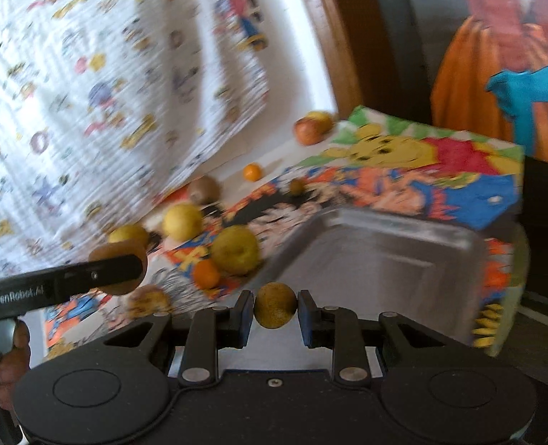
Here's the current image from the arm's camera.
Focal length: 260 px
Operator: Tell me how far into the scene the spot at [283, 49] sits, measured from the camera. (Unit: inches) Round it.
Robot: That's 21 inches.
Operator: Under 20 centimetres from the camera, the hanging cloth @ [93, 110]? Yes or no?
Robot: no
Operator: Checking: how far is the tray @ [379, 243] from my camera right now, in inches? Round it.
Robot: Approximately 10 inches.
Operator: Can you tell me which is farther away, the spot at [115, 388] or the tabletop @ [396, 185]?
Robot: That would be the tabletop @ [396, 185].
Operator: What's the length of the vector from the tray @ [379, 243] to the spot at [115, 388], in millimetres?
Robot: Looks like 257 millimetres.
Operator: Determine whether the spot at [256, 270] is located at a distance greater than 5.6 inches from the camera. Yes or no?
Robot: yes
